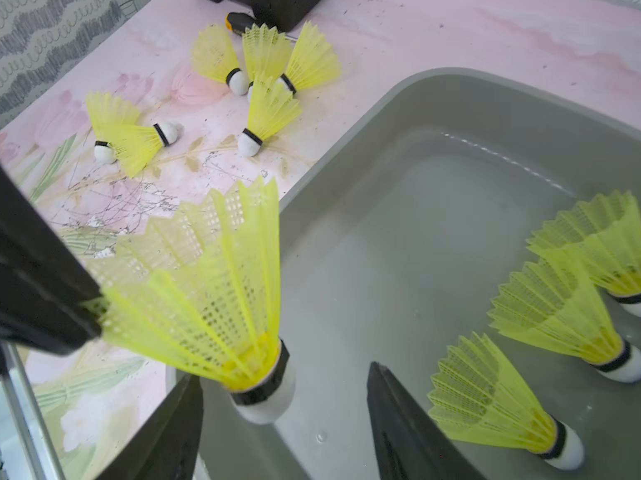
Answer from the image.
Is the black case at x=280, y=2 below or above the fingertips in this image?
The black case at x=280, y=2 appears above the fingertips in the image.
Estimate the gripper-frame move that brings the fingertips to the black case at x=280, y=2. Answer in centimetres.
The TCP reaches the black case at x=280, y=2 after a tool-frame translation of 0.8 cm to the left, 16.9 cm up and 38.2 cm forward.
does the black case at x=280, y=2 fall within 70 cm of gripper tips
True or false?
true
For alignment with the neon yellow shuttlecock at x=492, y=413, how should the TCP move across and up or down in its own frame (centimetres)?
You'd move 12.0 cm to the right and 7.4 cm down.
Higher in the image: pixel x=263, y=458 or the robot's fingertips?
In the image, the robot's fingertips appear higher than pixel x=263, y=458.
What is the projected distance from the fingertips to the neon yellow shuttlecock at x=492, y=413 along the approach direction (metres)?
0.037 m.
